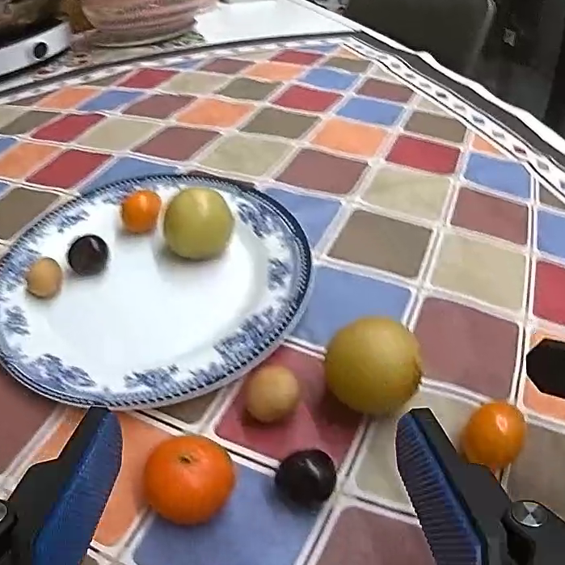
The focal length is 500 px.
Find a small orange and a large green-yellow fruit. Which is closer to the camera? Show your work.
Small orange: at (190, 478), depth ~ 19.4 cm
Large green-yellow fruit: at (374, 353), depth ~ 22.4 cm
Depths: 19.4 < 22.4
Answer: small orange
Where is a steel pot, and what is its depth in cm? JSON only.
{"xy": [10, 10], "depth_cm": 61.0}
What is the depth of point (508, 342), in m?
0.28
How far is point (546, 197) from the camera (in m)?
0.40
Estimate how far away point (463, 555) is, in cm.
7.2
